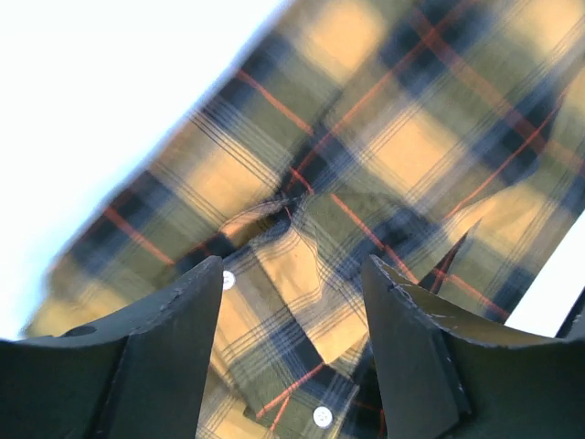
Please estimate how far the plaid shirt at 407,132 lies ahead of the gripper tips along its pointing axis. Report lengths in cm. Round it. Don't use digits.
Fourteen centimetres
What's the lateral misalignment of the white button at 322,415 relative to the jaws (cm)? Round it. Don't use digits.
Right by two centimetres
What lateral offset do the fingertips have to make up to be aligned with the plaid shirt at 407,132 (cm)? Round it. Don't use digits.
Right by nine centimetres
